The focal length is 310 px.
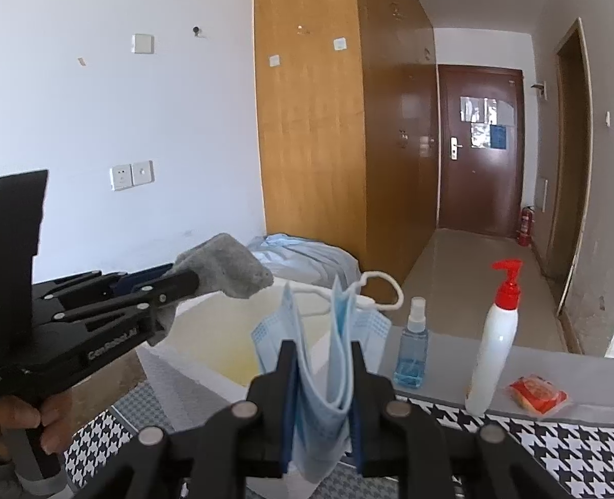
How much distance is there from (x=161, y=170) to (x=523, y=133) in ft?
11.53

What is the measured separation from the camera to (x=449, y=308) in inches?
74.04

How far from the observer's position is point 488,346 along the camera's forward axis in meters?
0.28

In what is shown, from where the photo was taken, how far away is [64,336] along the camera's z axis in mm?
119

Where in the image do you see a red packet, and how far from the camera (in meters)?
(538, 394), 0.282 meters

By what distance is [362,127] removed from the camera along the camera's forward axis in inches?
49.61

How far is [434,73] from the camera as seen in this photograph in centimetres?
280.1

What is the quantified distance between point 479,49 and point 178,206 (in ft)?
11.67

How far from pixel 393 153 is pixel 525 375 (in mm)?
1537

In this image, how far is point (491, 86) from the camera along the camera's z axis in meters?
2.71

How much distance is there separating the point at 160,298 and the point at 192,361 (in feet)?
0.21

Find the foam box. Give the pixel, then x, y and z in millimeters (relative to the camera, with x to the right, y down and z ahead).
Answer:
(198,330), at (-114, 83, 303)

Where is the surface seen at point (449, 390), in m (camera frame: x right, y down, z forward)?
(0.190, 0.186, 0.355)

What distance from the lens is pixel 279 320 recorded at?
0.484 ft

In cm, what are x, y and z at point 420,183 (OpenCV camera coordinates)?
(92.7, -55.1, 241.6)

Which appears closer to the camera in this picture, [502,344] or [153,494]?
[153,494]

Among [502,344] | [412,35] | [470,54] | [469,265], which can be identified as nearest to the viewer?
[502,344]

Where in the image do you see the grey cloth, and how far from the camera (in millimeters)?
[231,272], 243 millimeters

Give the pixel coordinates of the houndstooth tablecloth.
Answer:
(574, 442)

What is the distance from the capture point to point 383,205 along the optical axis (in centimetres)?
159.9

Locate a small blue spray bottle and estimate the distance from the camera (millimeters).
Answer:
[412,351], 359 millimeters

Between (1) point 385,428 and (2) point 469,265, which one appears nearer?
(1) point 385,428
